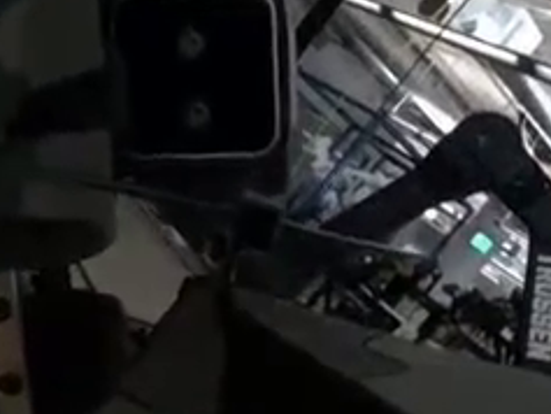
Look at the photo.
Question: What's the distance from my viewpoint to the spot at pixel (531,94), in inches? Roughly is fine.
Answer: 175 in

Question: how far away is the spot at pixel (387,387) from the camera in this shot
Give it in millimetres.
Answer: 65 mm

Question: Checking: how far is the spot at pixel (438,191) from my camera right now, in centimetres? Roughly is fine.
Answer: 71 cm

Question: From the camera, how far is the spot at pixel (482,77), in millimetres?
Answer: 4449 mm

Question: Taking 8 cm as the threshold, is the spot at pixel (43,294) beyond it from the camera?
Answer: yes

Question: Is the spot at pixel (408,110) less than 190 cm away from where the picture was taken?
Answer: no

